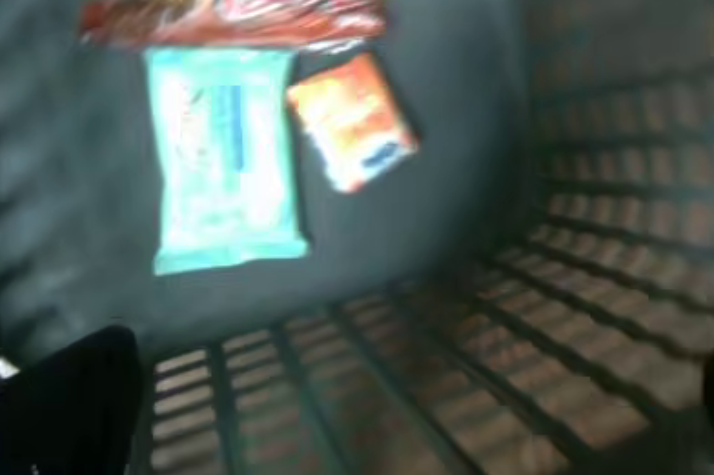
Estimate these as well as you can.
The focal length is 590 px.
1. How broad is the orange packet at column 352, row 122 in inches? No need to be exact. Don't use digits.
Two inches
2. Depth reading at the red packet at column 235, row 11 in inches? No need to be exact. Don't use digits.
Fourteen inches
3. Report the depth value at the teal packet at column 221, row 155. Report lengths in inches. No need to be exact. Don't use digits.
Fourteen inches
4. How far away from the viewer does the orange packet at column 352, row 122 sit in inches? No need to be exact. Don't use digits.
Fourteen inches
